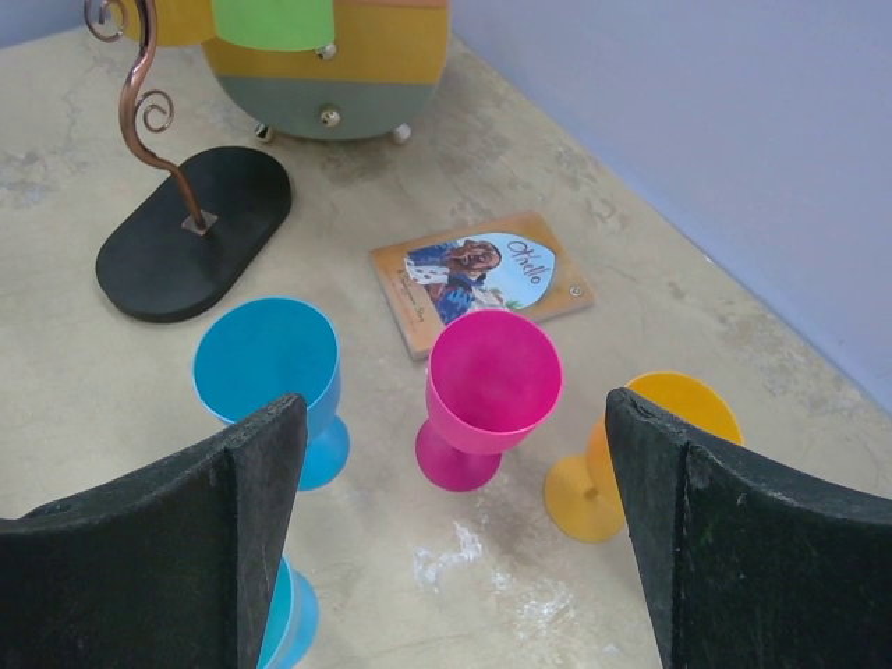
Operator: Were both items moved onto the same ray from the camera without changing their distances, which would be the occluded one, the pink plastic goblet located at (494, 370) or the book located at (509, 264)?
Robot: The book
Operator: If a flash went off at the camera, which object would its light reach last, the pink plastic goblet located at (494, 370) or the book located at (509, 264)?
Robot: The book
